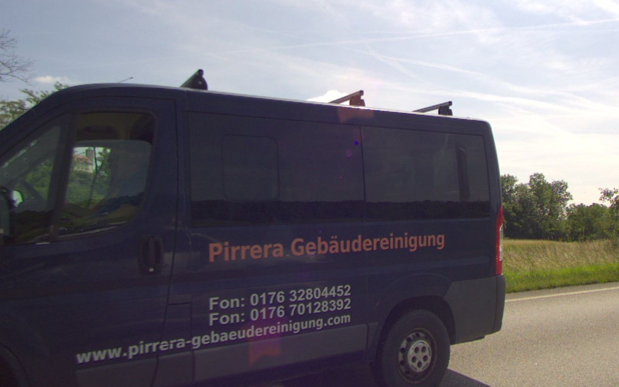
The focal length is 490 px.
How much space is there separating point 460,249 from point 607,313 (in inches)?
160

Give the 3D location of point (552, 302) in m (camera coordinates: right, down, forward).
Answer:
(2.28, 0.99, 4.53)

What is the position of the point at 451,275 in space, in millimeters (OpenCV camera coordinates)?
(1131, 625, 3876)

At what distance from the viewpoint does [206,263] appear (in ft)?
9.72

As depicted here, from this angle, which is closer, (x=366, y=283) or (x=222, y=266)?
(x=222, y=266)

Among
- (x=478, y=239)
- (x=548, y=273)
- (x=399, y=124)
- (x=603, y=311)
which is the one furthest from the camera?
(x=603, y=311)

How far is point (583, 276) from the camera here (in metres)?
10.0

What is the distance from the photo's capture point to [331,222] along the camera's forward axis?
3367 mm

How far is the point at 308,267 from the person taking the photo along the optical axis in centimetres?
326

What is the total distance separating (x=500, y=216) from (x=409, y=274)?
3.51 feet

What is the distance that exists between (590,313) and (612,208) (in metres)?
21.2

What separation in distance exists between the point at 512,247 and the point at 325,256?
191 cm

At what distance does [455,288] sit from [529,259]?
3.00 ft

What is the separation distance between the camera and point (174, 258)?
2.86 m

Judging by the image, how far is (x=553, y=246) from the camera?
4.55 metres

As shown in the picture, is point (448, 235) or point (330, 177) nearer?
point (330, 177)

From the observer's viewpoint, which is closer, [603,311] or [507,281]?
[507,281]

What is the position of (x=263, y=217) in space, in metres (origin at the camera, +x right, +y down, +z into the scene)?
(-0.31, 0.16, 3.39)

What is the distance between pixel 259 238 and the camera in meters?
3.12

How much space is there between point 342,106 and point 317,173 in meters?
0.53

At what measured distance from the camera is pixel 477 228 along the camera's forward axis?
3980 mm

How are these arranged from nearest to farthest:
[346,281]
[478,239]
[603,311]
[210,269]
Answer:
1. [210,269]
2. [346,281]
3. [478,239]
4. [603,311]

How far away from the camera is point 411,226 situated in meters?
3.70
